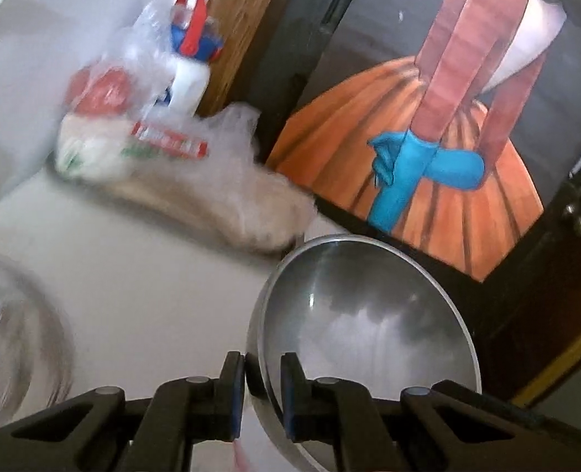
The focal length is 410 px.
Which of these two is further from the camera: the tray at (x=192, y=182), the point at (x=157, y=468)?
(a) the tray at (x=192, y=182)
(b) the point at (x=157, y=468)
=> a
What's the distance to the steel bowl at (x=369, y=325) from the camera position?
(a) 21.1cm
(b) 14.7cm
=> a
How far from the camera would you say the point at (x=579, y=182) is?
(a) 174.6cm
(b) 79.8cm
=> b
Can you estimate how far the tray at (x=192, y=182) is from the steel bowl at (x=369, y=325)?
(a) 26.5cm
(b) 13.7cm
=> a
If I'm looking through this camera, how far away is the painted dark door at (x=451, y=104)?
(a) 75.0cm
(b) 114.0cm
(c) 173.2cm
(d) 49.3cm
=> a
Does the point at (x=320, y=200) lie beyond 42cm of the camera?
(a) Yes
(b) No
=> a
